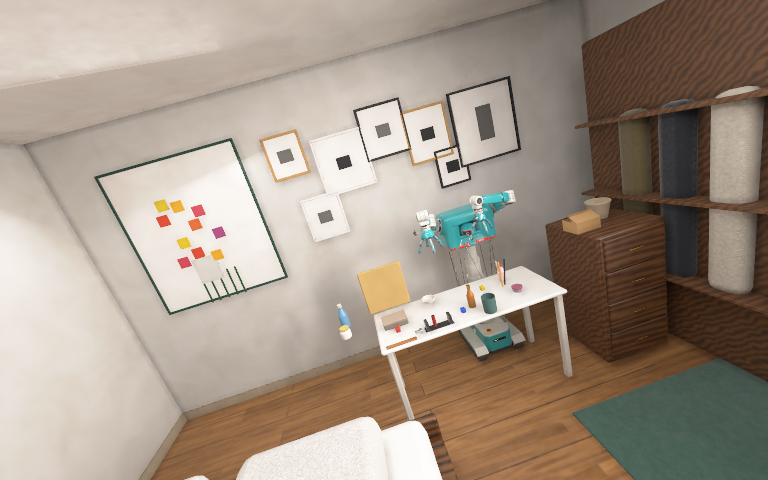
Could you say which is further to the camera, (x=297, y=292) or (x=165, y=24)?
(x=297, y=292)

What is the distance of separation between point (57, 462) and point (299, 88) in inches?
116.82

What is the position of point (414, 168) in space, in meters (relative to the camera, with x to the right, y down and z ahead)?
(0.274, -0.643, 2.627)

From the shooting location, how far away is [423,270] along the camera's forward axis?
2.870m

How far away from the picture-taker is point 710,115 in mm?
1605

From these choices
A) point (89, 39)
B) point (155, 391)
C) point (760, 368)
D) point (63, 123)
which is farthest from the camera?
point (155, 391)

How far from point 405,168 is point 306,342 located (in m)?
1.923

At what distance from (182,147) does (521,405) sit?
10.518 feet

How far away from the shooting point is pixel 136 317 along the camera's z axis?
8.517 ft

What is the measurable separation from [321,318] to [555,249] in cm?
215.6

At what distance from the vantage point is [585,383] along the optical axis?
81.09 inches

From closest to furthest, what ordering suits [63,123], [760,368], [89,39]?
[89,39]
[760,368]
[63,123]

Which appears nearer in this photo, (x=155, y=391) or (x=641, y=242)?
(x=641, y=242)

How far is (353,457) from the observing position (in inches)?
49.84

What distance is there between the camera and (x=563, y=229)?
2148 mm

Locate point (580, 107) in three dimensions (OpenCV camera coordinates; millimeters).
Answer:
(1819, -1227, 2706)

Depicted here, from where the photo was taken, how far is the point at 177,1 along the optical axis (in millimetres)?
1212

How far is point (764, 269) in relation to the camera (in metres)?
1.583

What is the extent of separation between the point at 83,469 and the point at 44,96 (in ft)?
7.647

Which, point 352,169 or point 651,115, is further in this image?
point 352,169

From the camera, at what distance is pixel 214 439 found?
2546mm

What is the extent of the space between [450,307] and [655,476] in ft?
4.265

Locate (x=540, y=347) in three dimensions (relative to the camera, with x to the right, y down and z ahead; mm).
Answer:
(1333, 916, 2489)
